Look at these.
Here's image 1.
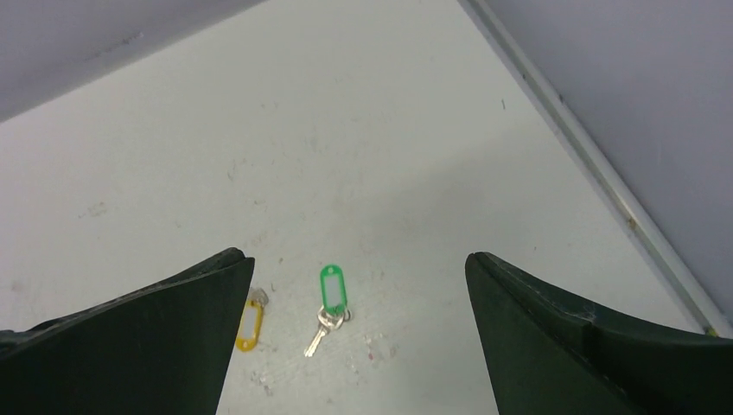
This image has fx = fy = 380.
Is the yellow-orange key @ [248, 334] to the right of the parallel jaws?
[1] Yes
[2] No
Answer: 2
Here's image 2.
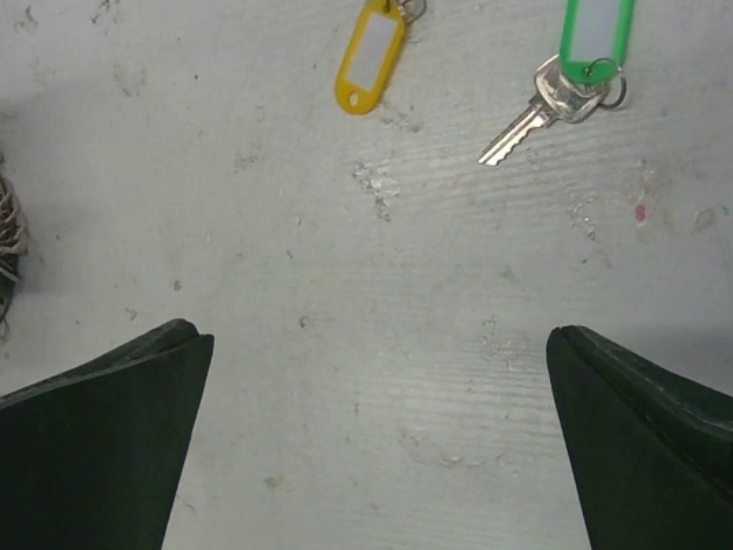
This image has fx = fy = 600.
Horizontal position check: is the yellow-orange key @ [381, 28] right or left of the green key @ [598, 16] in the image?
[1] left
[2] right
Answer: 1
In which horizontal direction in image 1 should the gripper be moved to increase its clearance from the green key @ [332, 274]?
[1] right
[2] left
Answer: 1
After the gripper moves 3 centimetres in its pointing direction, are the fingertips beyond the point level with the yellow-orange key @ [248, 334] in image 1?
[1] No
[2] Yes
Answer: 1
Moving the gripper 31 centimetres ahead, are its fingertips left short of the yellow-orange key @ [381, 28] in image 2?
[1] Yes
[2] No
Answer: 2
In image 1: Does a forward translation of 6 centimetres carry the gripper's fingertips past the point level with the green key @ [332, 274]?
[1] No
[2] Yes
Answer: 1
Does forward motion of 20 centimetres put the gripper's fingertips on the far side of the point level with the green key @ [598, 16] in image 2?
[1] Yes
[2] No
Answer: 1
